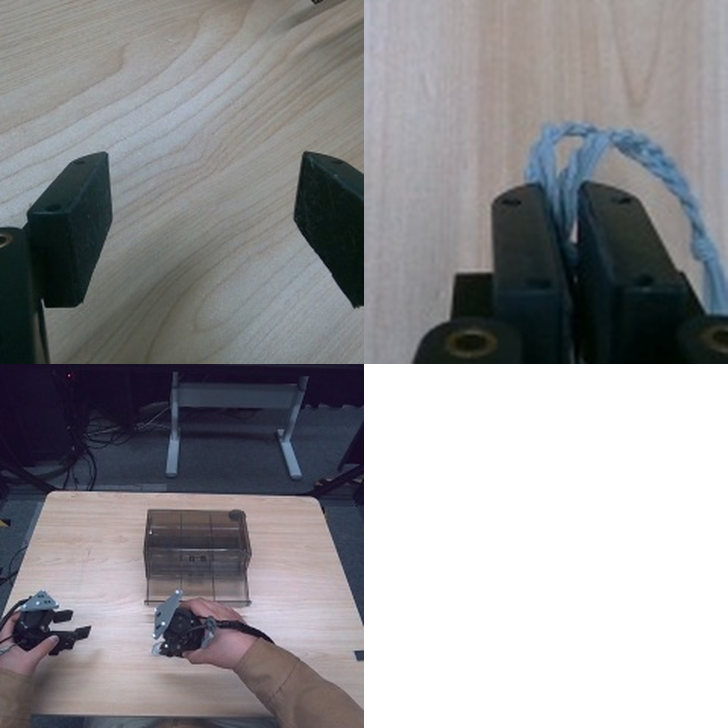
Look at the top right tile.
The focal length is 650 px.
(1) how far away is point 418,31 from the camera in this shot
Solution: 174 millimetres
(2) Tell me the distance between the camera and point 501,253.
Solution: 83 millimetres
(3) If I'm looking through this camera, how far away is point 456,37?
Solution: 174 millimetres
(4) Report the depth value at point 433,131.
Solution: 169 millimetres
(5) Tell me the distance from the viewpoint to point 498,98.
Solution: 172 millimetres
(6) Estimate the distance from the camera to point 528,350.
Solution: 75 millimetres
